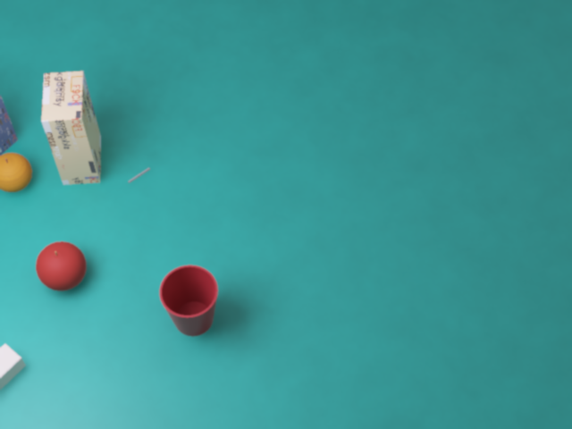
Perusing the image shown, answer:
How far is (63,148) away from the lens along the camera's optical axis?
1.582 m

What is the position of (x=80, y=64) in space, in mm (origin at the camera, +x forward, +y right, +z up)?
(1788, -344, 251)

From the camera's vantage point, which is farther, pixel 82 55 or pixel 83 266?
pixel 82 55

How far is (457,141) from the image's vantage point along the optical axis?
1.706 meters

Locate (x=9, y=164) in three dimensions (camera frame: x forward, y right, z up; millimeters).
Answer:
(1620, -420, 77)

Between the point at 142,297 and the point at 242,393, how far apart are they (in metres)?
0.213

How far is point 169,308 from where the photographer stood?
1.506 metres

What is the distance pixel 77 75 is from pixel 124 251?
0.271 metres

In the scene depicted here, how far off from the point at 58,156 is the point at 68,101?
102 mm

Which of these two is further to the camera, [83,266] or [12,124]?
[12,124]

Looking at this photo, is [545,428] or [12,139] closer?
[545,428]

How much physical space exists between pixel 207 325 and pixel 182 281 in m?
0.072

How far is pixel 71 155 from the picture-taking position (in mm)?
1598

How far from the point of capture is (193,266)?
1492 mm

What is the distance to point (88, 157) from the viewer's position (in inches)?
63.28

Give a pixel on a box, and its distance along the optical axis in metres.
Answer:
(71, 127), 1.538 metres

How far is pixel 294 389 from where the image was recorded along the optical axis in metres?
1.494

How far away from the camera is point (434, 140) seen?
170.7 centimetres
